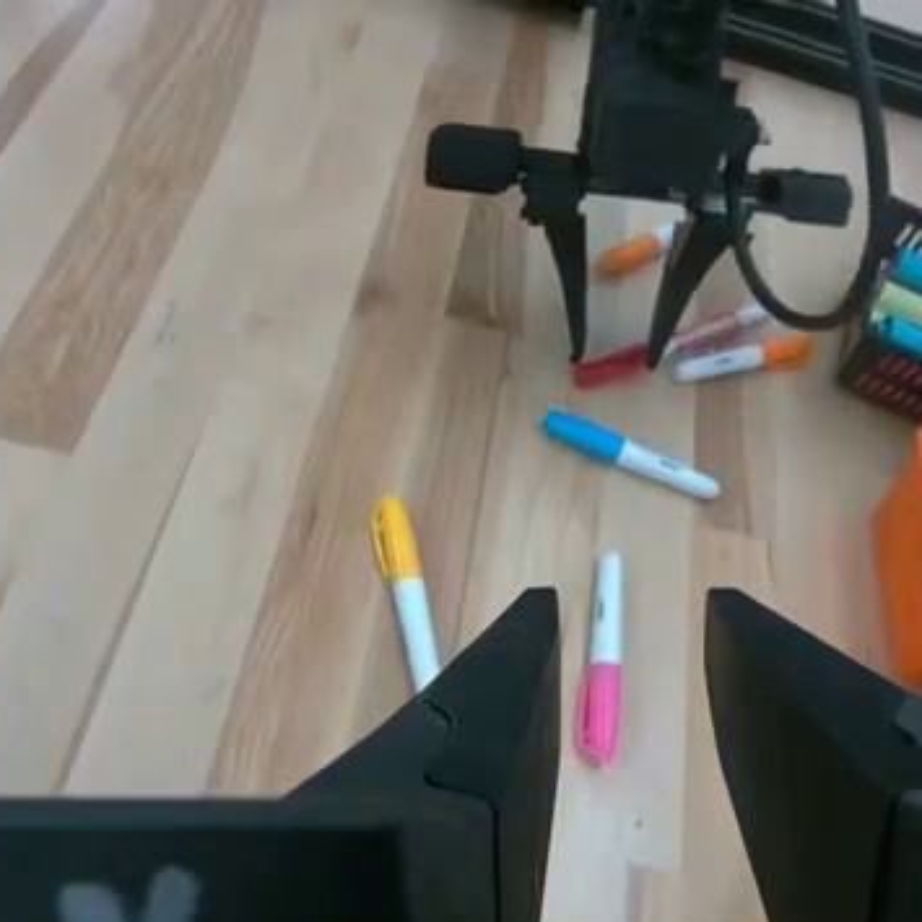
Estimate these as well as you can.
With respect to the gripper tips, the lateral displacement of the marker at [567, 427] is 0.003 m to the left.
The camera is separated from the marker at [567, 427] by 0.384 m.
